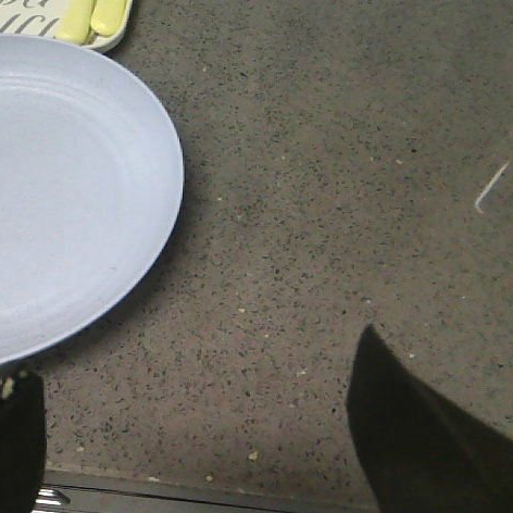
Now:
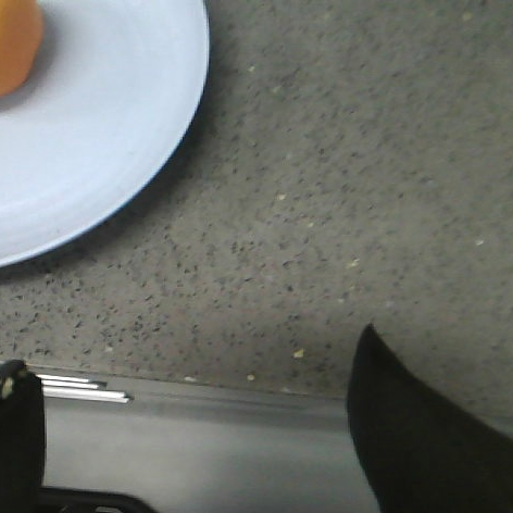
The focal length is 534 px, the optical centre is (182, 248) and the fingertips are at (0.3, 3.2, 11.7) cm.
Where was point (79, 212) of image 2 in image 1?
[63, 319]
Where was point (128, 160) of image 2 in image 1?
[110, 274]
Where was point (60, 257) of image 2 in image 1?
[42, 360]
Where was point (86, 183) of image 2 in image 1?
[71, 293]
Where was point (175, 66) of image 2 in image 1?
[155, 195]
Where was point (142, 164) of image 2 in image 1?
[122, 277]
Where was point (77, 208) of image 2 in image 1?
[62, 315]
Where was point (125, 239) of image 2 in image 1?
[102, 345]
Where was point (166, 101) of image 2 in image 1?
[146, 223]
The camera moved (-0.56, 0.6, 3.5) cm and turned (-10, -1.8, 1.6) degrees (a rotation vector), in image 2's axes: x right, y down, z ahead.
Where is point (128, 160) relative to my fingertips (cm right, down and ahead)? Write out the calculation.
Same point in image 1: (110, 274)
Lens distortion: small
Corrected for the turn = (110, 274) rotated by (10, 1.8, -1.6) degrees = (126, 182)
Parallax in y = 182 - 160 = 22 px
Pixels from centre = 182 - 248 = -66 px
Depth = (focal length · move down - pixels from centre · move ahead) / parallax = (534 · 0.6 - (-66) · 3.5) / 22 = (320.4 - (-231)) / 22 = 551.4 / 22 = 25.1 cm
Right of the camera = (x - centre x) · depth / focal length = (128 - 182) · 25.1 / 534 = -2.5 cm
Down from the camera = (y - centre y) · depth / focal length = (160 - 248) · 25.1 / 534 = -4.1 cm
From the fingertips = (right, down, depth) - fingertips = (-2.5, -4.1, 25.1) - (0.3, 3.2, 11.7) = (-2.8, -7.3, 13.4) cm
Between the fingers? no
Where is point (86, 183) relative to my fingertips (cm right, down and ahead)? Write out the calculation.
Same point in image 1: (71, 293)
Lens distortion: small
Corrected for the turn = (71, 293) rotated by (10, 1.8, -1.6) degrees = (88, 202)
Parallax in y = 202 - 183 = 19 px
Pixels from centre = 202 - 248 = -46 px
Depth = (focal length · move down - pixels from centre · move ahead) / parallax = (534 · 0.6 - (-46) · 3.5) / 19 = (320.4 - (-161)) / 19 = 481.4 / 19 = 25.3 cm
Right of the camera = (x - centre x) · depth / focal length = (86 - 182) · 25.3 / 534 = -4.5 cm
Down from the camera = (y - centre y) · depth / focal length = (183 - 248) · 25.3 / 534 = -3.1 cm
From the fingertips = (right, down, depth) - fingertips = (-4.5, -3.1, 25.3) - (0.3, 3.2, 11.7) = (-4.8, -6.3, 13.6) cm
Between the fingers? no
